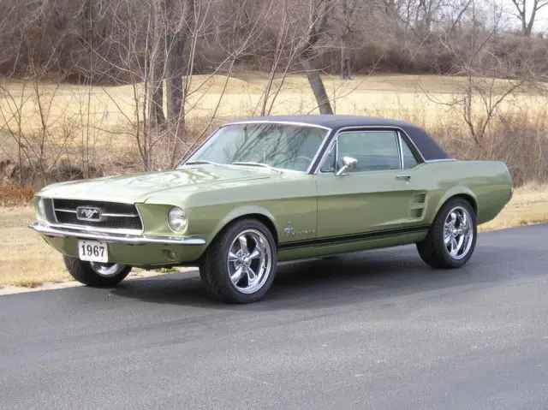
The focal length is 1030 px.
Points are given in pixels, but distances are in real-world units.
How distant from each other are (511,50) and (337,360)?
2345 centimetres

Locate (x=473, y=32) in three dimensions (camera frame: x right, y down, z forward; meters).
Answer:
(5.17, -4.45, 26.64)

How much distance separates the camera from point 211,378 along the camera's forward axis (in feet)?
19.8

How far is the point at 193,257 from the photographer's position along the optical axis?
26.3ft

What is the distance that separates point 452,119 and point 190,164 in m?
16.9

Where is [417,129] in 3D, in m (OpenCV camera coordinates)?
(1.47, -0.77, 10.54)

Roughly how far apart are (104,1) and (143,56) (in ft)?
11.6

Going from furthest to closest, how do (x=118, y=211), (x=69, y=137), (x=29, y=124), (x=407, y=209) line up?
(x=29, y=124)
(x=69, y=137)
(x=407, y=209)
(x=118, y=211)

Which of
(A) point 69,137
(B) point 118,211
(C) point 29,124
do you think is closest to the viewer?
(B) point 118,211

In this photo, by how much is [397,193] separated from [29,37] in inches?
635

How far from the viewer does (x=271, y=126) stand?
9.64 metres

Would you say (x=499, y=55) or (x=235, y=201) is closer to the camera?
(x=235, y=201)

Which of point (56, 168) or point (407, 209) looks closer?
point (407, 209)

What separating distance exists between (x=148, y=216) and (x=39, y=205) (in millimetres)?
1304

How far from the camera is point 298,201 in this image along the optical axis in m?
8.70

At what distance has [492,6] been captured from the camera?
26719 mm

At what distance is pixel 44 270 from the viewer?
10078mm

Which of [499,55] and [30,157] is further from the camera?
[499,55]

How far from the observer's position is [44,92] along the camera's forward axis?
63.5 ft

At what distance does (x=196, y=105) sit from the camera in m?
17.3

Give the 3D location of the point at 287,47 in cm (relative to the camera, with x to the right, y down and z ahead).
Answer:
(24, -290, 1895)

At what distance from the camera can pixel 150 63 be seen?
15.9 metres

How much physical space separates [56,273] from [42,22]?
15.5 m
